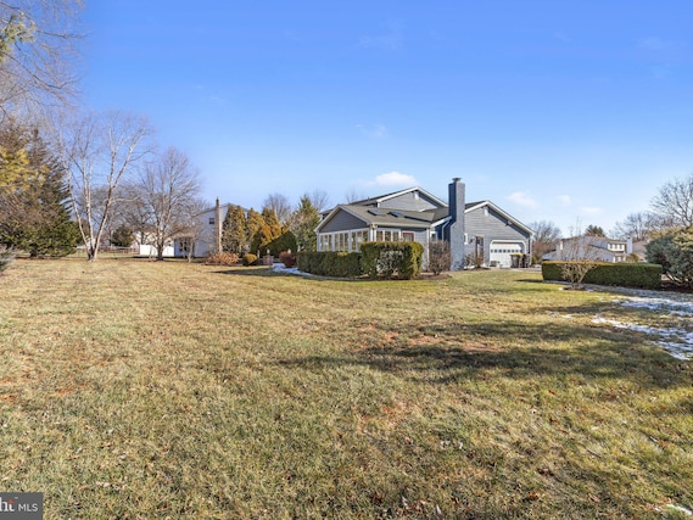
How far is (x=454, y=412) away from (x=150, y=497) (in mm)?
2465

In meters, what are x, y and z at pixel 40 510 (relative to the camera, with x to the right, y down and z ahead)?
(-1.79, 1.47, 2.04)

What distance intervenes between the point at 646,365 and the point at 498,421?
2947 mm

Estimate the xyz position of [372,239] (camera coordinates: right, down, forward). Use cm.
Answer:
(146, -119, 1980)

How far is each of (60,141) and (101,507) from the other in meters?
33.4

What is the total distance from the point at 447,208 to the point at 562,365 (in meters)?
21.7

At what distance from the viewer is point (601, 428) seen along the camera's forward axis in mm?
2981

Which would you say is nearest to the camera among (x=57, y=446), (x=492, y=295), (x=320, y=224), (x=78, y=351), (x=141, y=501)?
(x=141, y=501)

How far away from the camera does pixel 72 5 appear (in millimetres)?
7503

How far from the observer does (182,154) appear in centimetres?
3433

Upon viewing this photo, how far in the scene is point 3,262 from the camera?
566 inches

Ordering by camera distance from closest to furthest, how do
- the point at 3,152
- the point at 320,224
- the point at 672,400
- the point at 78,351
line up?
1. the point at 672,400
2. the point at 78,351
3. the point at 3,152
4. the point at 320,224

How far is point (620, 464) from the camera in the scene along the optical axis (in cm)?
247

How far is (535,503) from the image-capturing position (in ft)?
6.79

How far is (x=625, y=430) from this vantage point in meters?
2.94

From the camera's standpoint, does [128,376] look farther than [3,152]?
No

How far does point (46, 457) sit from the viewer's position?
2.49 metres

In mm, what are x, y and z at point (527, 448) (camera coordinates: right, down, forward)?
(1395, 1450, 2653)

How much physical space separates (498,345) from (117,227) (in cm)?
5667

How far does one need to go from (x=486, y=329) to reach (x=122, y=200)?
109ft

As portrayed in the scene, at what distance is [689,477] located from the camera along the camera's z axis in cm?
234

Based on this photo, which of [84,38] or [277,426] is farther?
[84,38]

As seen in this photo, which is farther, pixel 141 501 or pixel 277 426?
pixel 277 426
